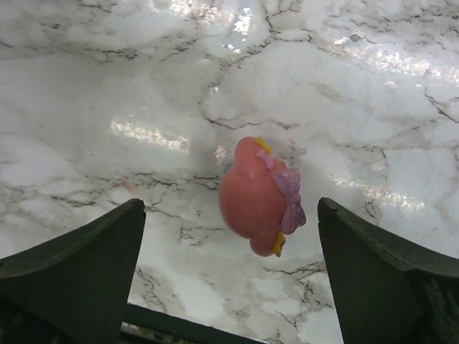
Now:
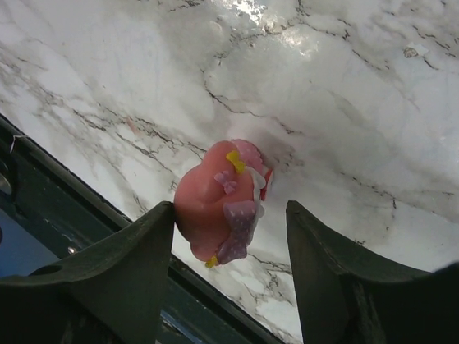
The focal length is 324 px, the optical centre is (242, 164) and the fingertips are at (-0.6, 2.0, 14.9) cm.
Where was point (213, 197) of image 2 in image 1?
[260, 173]
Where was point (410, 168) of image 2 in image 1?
[383, 120]
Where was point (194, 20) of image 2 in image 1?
[185, 62]
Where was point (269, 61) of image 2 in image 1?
[257, 75]
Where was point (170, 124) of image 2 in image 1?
[172, 165]
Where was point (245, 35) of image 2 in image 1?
[232, 61]
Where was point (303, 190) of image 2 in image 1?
[311, 176]
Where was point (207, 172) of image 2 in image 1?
[245, 157]
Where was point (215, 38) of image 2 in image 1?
[207, 71]
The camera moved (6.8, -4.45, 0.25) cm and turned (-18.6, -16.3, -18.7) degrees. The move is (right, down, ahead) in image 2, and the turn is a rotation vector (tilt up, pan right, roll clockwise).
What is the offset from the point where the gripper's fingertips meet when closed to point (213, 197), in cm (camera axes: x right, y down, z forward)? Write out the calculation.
Same point in image 1: (260, 173)
Lens distortion: small
With the camera's turn undone = (260, 173) rotated by (18.6, 16.3, 18.7) degrees = (373, 86)
Shift in x = 373 - 213 = 160 px
Pixels from centre = 373 - 242 = 131 px
Depth = (focal length · move right - pixels from centre · move ahead) / shift = (324 · 6.8 - 131 · 0.25) / 160 = (2203.2 - 32.75) / 160 = 2170.45 / 160 = 13.6 cm
Right of the camera = (x - centre x) · depth / focal length = (213 - 242) · 13.6 / 324 = -1.2 cm
Down from the camera = (y - centre y) · depth / focal length = (197 - 164) · 13.6 / 324 = 1.4 cm
From the fingertips = (right, down, depth) - fingertips = (-1.2, 1.4, 13.6) - (-0.6, 2.0, 14.9) = (-0.6, -0.6, -1.3) cm
Would closing now pinch that exact spot? maybe
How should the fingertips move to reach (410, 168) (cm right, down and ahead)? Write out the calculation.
Same point in image 1: (383, 120)
Lens distortion: small
With the camera's turn undone = (383, 120) rotated by (18.6, 16.3, 18.7) degrees = (561, 66)
Shift in x = 561 - 410 = 151 px
Pixels from centre = 561 - 242 = 319 px
Depth = (focal length · move right - pixels from centre · move ahead) / shift = (324 · 6.8 - 319 · 0.25) / 151 = (2203.2 - 79.75) / 151 = 2123.45 / 151 = 14.1 cm
Right of the camera = (x - centre x) · depth / focal length = (410 - 242) · 14.1 / 324 = 7.3 cm
Down from the camera = (y - centre y) · depth / focal length = (168 - 164) · 14.1 / 324 = 0.2 cm
From the fingertips = (right, down, depth) - fingertips = (7.3, 0.2, 14.1) - (-0.6, 2.0, 14.9) = (7.9, -1.8, -0.8) cm
Would closing now pinch that exact spot? no
